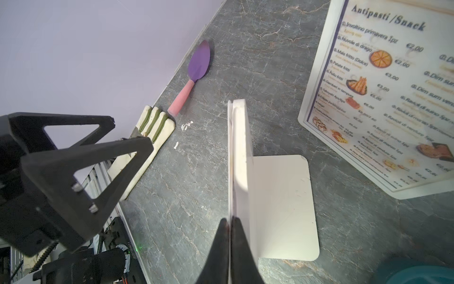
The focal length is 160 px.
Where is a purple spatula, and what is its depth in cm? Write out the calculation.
Location: (199, 62)
Edge pixels: (175, 116), (208, 44)
Apparent size = √((208 - 175)² + (116 - 44)²) = 79 px
True size ≈ 20.3 cm
Depth = focal length · true size / apparent size = 160 · 20.3 / 79 = 41.1 cm
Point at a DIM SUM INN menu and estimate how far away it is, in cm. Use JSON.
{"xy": [377, 108], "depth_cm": 15.9}
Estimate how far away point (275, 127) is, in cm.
30.8
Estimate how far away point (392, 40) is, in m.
0.12
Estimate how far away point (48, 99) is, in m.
0.37
